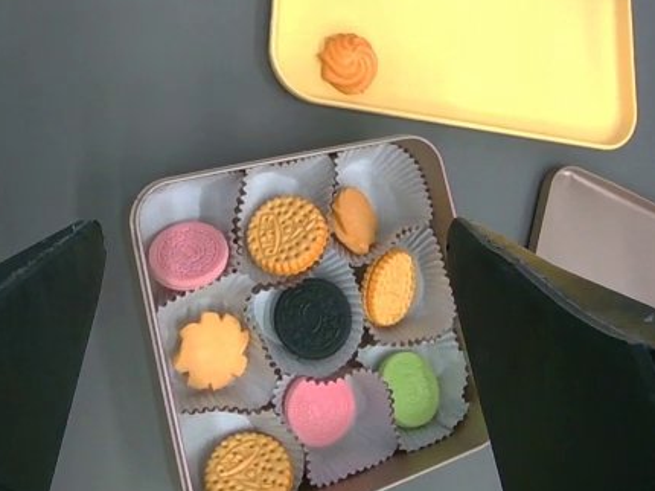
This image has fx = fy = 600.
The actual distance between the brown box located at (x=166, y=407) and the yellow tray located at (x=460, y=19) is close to 33.3 centimetres.
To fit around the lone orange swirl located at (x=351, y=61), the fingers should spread 3.9 centimetres.
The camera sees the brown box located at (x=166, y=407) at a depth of 29.3 centimetres.
